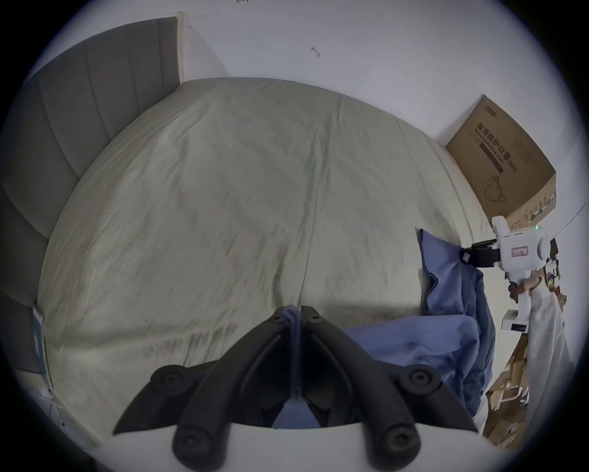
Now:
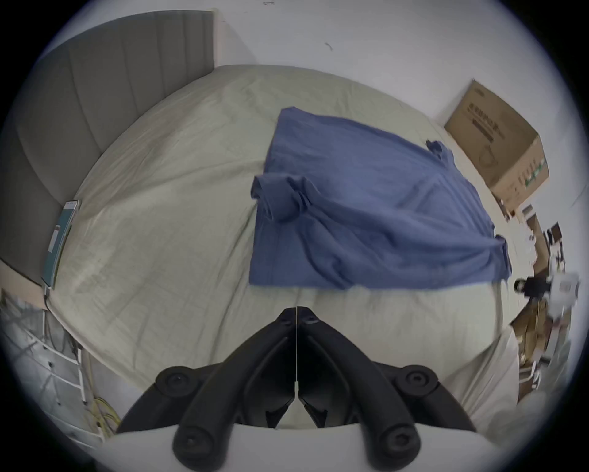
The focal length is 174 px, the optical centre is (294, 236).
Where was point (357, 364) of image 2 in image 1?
on the gripper
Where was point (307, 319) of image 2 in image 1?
on the gripper
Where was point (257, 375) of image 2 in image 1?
on the gripper
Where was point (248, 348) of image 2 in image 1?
on the gripper
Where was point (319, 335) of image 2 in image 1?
on the gripper
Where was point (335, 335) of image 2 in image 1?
on the gripper
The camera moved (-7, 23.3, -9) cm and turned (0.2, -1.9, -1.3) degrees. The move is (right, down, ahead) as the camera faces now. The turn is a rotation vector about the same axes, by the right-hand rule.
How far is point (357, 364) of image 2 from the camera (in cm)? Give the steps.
In image 1: it moves with the camera, so can't triangulate
Depth ≈ 5.3 cm
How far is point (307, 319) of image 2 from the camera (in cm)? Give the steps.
In image 1: it moves with the camera, so can't triangulate
Depth ≈ 8.7 cm
